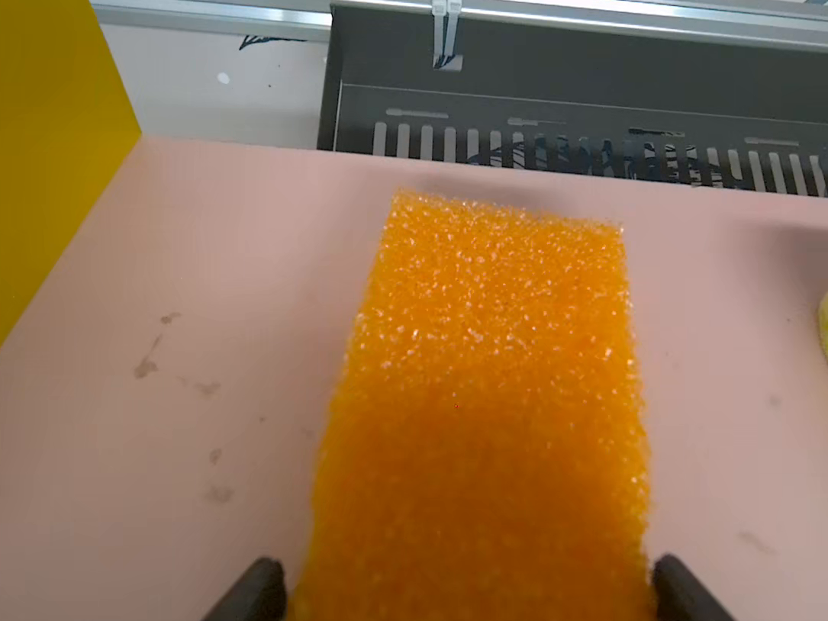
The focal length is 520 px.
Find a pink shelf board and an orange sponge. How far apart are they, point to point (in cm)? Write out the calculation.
Pink shelf board: at (111, 442), depth ≈ 11.9 cm
Orange sponge: at (485, 393), depth ≈ 11.2 cm
Difference across the image ≈ 8.7 cm
Depth difference = 11.9 − 11.2 = 0.7 cm
Distance = √(difference across the image² + depth difference²) = √(8.7² + 0.7²) = 8.7 cm
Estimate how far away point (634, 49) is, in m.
0.290
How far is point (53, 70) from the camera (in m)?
0.144
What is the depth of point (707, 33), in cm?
28.2
